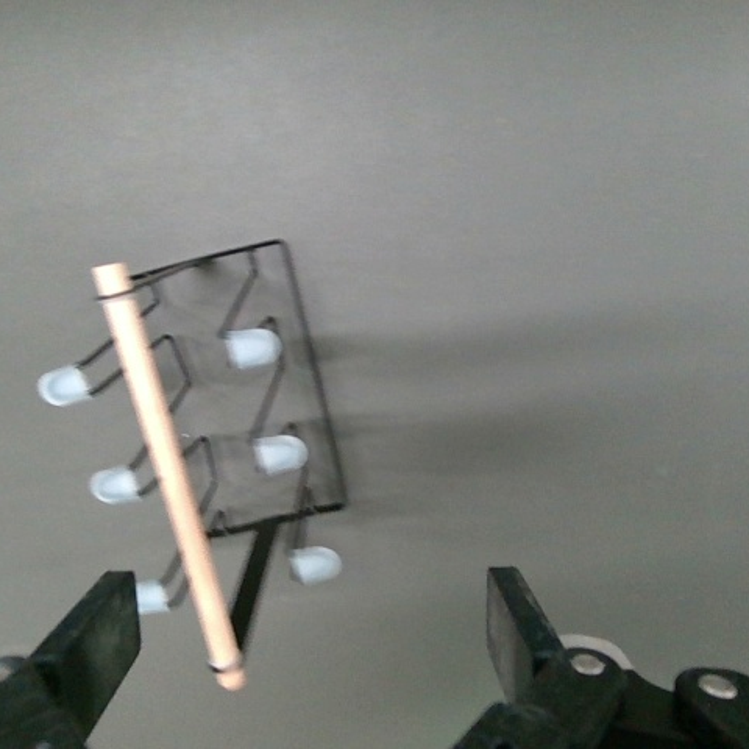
How far is it, along the gripper's heading, from the fingertips to the rod at column 169, row 470? [centimeters] A rough figure will do. Digits only. 10
to point at the rod at column 169, row 470 how must the gripper move in left right and up down
[centimeters] A rough figure will do. 7 to the left and 1 up
